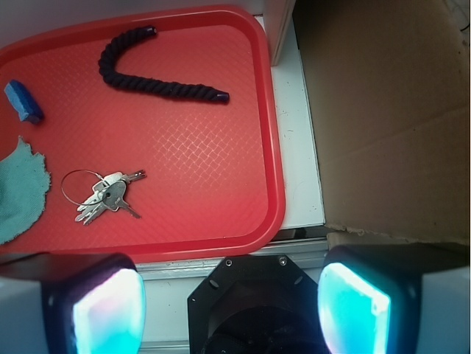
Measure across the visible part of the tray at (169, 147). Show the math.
True span ≈ 32.2 cm
Edges: (126, 16), (145, 262)
Span in the image = √((145 - 126)² + (262 - 16)²) = 247 px
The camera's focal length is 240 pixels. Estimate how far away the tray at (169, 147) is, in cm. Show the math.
Depth = focal length · true span / span in the image = 240 · 32.2 / 247 = 31.3 cm
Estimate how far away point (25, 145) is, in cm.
31.3
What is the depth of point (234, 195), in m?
0.304
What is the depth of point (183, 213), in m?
0.303
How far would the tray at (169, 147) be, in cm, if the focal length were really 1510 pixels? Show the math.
Depth = focal length · true span / span in the image = 1510 · 32.2 / 247 = 196.9 cm
